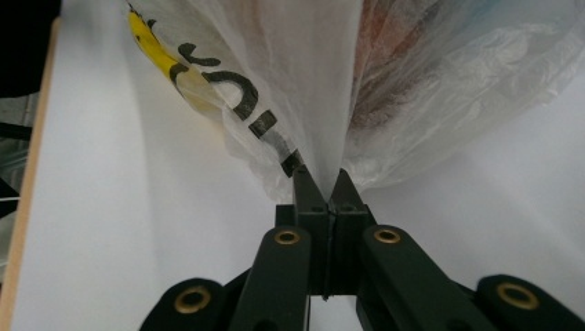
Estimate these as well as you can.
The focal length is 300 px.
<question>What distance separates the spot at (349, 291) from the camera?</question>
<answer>roughly 3.0 inches</answer>
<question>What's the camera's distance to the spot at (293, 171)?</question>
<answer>roughly 4.0 inches</answer>
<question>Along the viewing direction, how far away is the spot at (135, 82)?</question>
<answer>roughly 8.4 inches</answer>
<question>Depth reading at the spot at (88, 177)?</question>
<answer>roughly 6.7 inches</answer>
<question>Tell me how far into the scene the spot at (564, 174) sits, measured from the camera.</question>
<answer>roughly 5.3 inches</answer>
